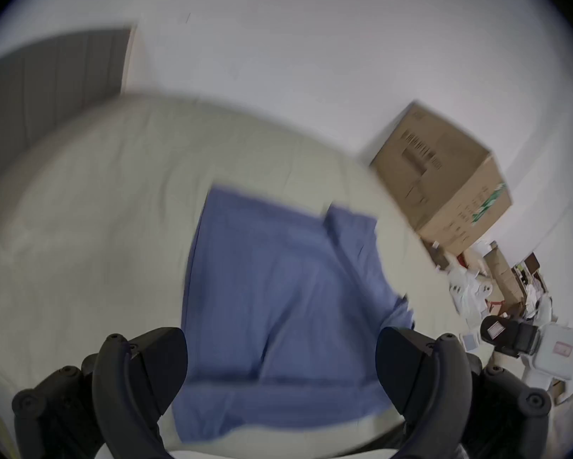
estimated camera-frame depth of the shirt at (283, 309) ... 30.2 cm.
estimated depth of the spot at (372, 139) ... 106.0 cm.
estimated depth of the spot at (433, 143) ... 72.6 cm.
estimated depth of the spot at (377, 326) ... 34.2 cm.
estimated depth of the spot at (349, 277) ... 41.2 cm.
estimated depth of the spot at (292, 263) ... 37.3 cm.
